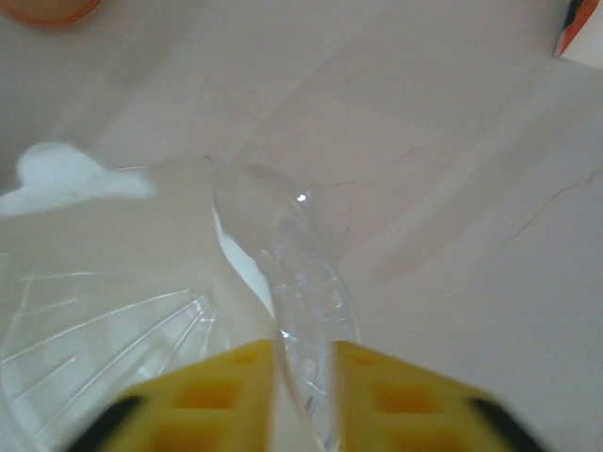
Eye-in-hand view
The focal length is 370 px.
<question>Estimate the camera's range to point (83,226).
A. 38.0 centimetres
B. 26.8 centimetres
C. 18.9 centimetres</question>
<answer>B</answer>
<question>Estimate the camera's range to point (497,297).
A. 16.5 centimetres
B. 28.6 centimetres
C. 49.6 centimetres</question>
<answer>B</answer>
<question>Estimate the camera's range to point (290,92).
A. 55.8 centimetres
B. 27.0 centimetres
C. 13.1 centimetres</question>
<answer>B</answer>
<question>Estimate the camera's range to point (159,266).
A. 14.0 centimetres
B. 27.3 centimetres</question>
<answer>B</answer>
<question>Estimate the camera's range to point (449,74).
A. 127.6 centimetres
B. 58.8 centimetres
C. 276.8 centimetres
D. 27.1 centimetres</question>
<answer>D</answer>
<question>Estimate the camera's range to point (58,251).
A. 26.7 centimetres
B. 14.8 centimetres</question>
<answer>A</answer>
